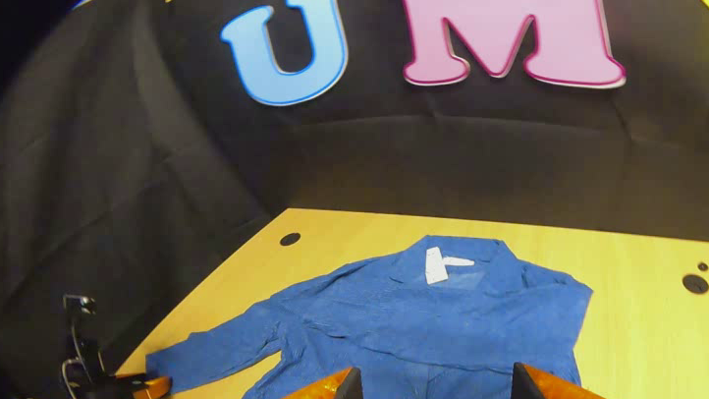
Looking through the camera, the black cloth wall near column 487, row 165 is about 0.53 metres away.
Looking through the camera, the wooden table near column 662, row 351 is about 0.20 metres away.
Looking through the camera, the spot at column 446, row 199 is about 0.63 metres away.
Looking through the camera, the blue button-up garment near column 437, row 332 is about 0.36 metres away.
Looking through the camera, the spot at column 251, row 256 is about 0.72 metres away.
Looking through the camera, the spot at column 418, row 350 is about 0.34 metres away.
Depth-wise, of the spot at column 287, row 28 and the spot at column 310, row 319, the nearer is the spot at column 310, row 319.
